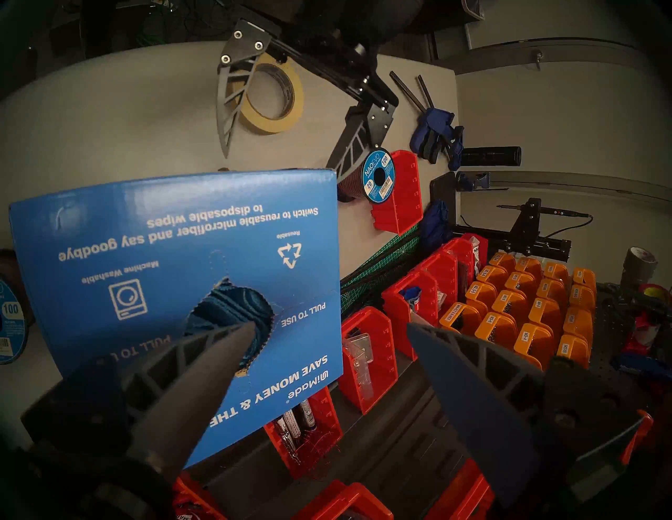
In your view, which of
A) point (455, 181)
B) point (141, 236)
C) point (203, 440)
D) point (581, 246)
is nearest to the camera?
point (141, 236)

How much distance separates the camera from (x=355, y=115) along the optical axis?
8.45 inches

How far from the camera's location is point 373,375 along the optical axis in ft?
1.579

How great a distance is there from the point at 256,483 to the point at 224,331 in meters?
0.411

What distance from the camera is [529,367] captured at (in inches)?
2.58

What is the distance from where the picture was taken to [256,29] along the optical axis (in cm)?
14.3

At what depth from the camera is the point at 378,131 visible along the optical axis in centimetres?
21.2

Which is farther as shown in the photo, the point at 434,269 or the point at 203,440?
the point at 434,269

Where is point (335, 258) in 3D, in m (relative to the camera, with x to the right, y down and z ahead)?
(0.003, 0.000, 0.194)

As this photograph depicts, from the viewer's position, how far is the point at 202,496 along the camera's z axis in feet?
0.853

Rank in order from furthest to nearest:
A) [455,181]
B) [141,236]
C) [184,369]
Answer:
[455,181] > [141,236] > [184,369]

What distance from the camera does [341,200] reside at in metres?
0.503

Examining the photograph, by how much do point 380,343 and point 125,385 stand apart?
17.54 inches

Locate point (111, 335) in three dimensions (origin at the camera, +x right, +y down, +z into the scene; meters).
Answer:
(-0.105, 0.037, 0.106)

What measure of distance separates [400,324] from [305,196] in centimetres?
41.3

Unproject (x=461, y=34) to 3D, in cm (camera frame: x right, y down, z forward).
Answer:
(108.7, -187.3, 175.7)

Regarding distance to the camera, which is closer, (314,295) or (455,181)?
(314,295)

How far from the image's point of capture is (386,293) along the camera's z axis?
504mm

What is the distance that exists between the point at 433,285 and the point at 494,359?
46.9 centimetres

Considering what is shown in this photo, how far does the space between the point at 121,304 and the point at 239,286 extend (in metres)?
0.060

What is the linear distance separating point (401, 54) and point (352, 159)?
7.590ft

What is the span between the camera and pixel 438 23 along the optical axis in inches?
68.29

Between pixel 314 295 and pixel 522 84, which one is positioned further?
pixel 522 84
